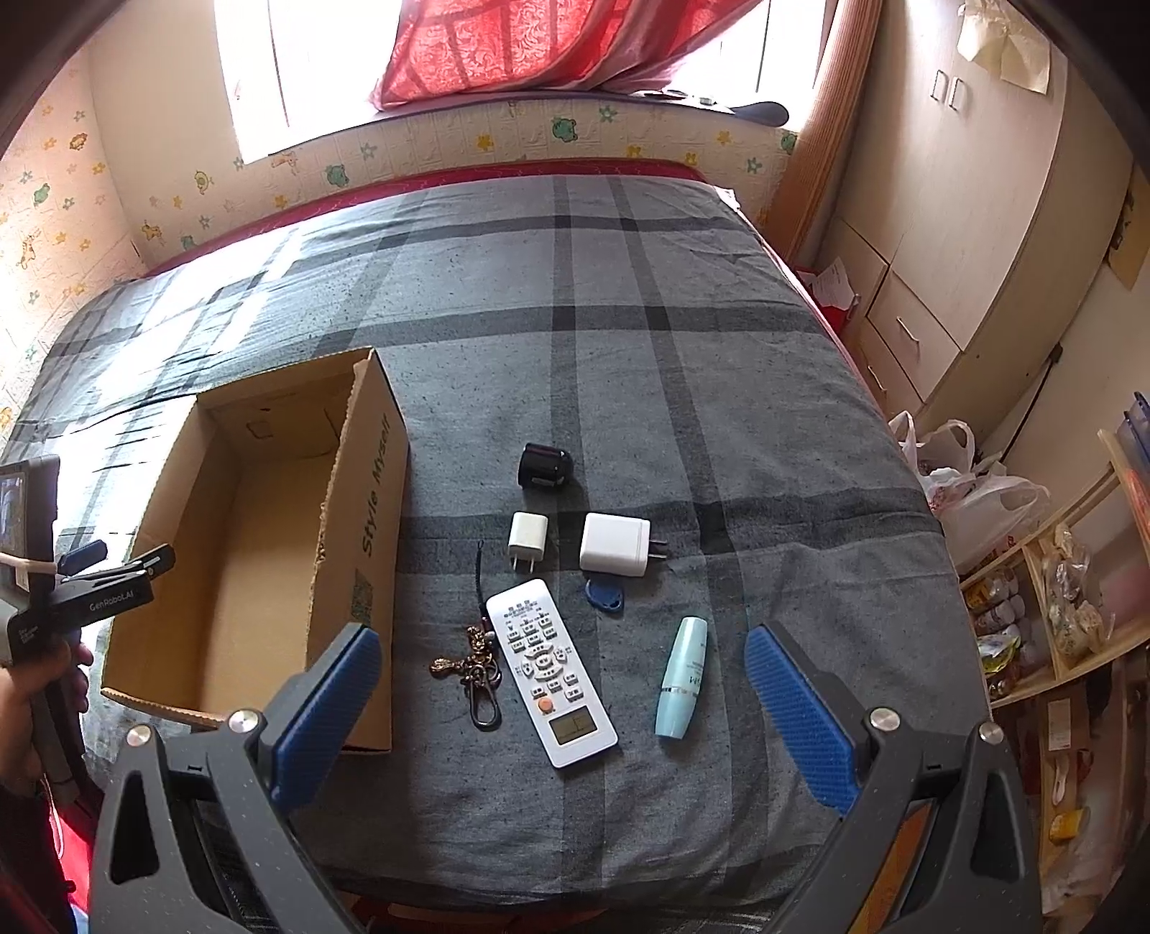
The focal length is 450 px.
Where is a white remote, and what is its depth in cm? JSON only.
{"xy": [560, 698], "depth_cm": 27.5}
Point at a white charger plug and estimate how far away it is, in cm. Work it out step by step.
Position in the image: (617, 543)
Endpoints: (620, 574), (627, 517)
Size in the image = sqrt((627 - 620)^2 + (574 - 517)^2) = 57 px
True size: about 4.4 cm
Depth = focal length * true size / size in the image = 450 * 4.4 / 57 = 34.7 cm
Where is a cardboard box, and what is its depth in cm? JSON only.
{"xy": [277, 497], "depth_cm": 37.9}
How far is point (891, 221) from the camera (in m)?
0.795
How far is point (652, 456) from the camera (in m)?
0.390
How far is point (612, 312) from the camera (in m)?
0.518
